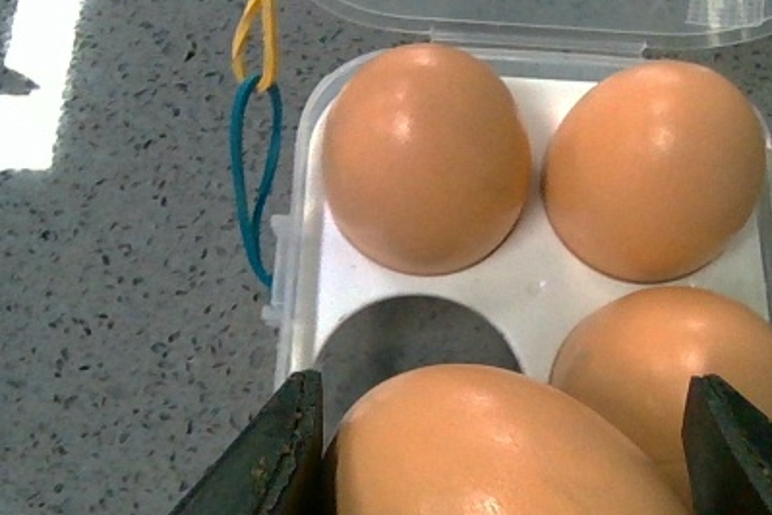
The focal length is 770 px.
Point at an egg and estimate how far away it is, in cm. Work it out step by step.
Pixel: (424, 155)
Edges: (426, 45), (426, 273)
Apparent size = 273 - 45 = 228 px
Physical size ~ 4.3 cm
Distance from the camera = focal length * physical size / apparent size = 770 * 4.3 / 228 = 14.5 cm
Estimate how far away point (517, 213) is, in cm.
15.3
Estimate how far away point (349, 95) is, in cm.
14.2
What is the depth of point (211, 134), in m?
0.197
